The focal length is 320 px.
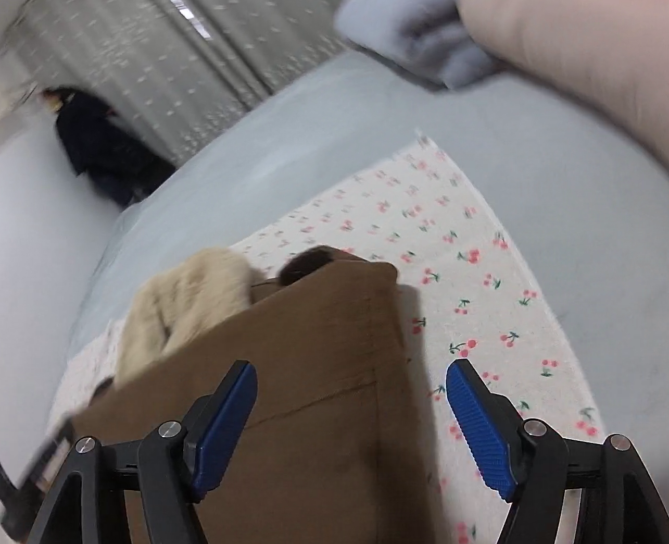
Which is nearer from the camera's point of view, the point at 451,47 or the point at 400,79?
the point at 451,47

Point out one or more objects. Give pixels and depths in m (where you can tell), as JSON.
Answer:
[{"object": "coat", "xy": [309, 357]}, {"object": "cherry-print sheet", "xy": [481, 289], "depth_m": 0.223}]

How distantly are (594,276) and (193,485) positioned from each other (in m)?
0.251

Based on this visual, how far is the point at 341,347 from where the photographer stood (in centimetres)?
19.4

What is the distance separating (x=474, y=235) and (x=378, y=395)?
160mm

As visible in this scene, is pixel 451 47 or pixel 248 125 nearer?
pixel 451 47

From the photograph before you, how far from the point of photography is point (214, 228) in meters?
0.572

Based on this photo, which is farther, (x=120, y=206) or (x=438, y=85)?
(x=120, y=206)

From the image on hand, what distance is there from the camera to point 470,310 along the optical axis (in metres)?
0.218

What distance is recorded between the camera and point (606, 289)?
0.163m

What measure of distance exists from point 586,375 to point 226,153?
3.273 ft

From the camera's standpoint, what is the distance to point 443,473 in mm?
159

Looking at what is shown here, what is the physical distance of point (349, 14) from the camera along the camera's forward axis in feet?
2.280

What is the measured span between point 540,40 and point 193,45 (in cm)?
217.4

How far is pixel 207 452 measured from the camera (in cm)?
6.8

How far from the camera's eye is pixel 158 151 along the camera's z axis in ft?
6.759

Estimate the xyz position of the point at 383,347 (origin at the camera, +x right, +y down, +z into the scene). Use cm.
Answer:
(2.9, 4.6, 18.9)

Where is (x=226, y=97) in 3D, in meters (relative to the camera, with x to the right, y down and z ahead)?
(-0.769, -1.215, 1.920)
